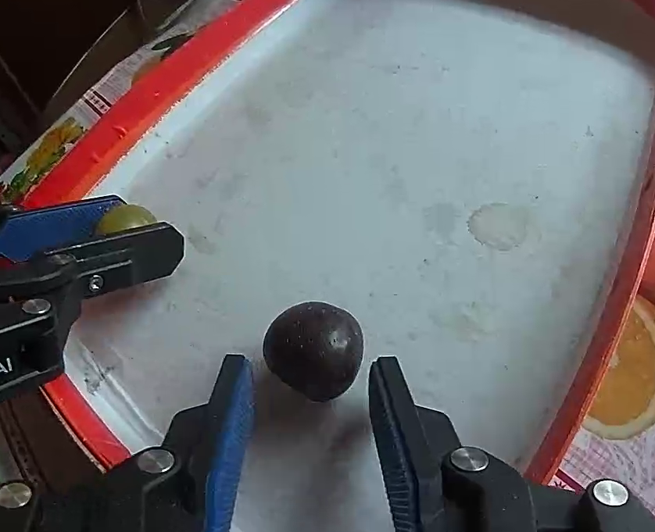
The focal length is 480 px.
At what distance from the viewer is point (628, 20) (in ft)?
0.629

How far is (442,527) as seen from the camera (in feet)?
0.227

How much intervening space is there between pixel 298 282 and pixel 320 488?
6.8cm

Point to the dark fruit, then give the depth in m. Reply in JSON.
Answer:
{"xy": [314, 349], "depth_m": 0.119}

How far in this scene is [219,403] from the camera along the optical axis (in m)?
0.100

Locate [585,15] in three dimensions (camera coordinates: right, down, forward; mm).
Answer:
(139, -130, 203)

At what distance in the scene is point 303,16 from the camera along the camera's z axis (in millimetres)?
246

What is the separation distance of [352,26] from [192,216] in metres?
0.137

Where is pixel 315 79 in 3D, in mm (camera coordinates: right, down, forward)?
(-5, -88, 216)

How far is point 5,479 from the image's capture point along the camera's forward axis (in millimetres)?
140

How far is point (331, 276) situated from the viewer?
15.9 centimetres

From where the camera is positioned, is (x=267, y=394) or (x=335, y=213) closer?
(x=267, y=394)

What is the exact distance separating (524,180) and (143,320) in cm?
14.8

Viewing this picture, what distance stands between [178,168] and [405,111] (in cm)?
10.1

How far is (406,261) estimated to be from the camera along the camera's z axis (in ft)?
0.513

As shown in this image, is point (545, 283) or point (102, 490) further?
point (545, 283)

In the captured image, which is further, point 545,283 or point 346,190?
point 346,190

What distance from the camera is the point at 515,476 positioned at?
7.6 centimetres
